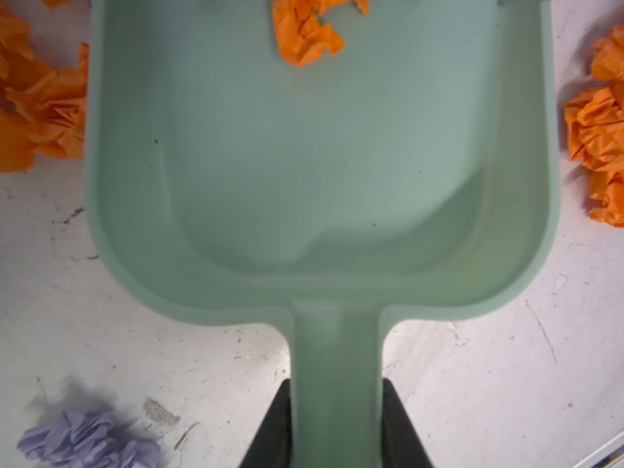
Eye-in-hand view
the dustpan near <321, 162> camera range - 11.3cm
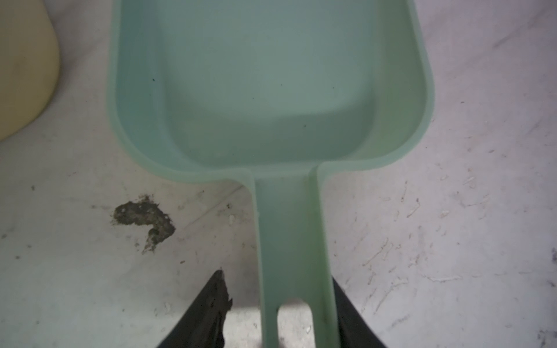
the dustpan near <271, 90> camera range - 11.2cm
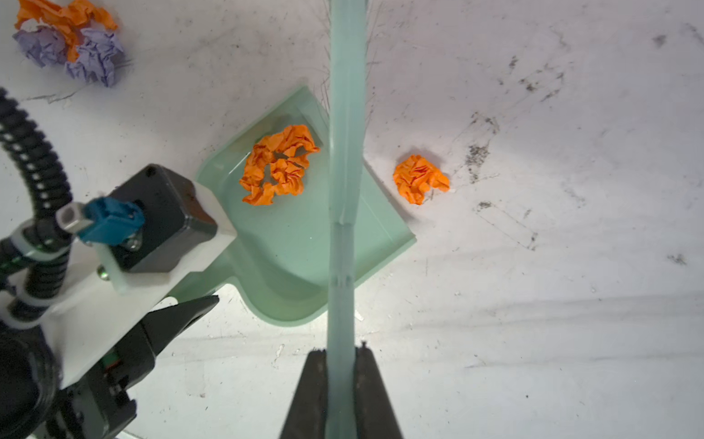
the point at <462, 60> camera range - 22.6cm
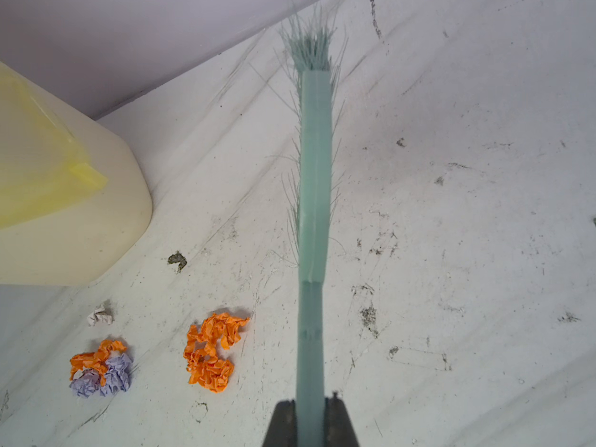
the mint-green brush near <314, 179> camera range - 10.0cm
